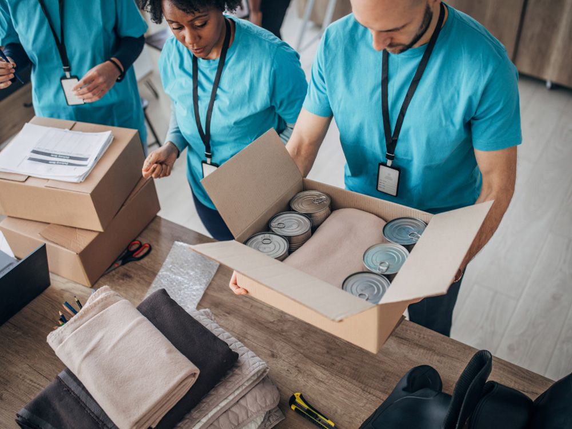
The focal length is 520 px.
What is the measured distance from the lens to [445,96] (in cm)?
126

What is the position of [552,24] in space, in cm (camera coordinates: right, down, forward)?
(178, -126, 348)

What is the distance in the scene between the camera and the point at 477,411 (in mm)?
981

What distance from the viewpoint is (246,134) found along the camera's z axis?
1.70m

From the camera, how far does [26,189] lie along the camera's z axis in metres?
1.47

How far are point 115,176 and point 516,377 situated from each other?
1.18 metres

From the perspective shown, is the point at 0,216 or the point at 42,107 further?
the point at 0,216

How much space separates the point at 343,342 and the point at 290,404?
21 centimetres

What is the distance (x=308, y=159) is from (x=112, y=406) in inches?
31.8

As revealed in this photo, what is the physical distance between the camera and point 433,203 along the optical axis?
147 centimetres

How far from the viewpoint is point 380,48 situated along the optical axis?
1.18 metres

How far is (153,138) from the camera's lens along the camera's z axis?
3.65 meters

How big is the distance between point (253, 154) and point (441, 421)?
0.71 metres

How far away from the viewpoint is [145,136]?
95.5 inches

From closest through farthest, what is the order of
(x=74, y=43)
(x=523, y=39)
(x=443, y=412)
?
(x=443, y=412) → (x=74, y=43) → (x=523, y=39)

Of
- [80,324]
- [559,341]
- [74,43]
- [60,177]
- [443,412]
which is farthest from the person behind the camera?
[559,341]

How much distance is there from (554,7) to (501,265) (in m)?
1.90

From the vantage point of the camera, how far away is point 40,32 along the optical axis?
188 centimetres

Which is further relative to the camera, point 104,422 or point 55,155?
point 55,155

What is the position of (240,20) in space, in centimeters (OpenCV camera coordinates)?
(-15, -62, 167)

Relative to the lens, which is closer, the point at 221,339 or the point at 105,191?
the point at 221,339

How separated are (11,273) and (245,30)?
98cm

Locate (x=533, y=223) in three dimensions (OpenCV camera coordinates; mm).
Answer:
(1350, 51, 2838)
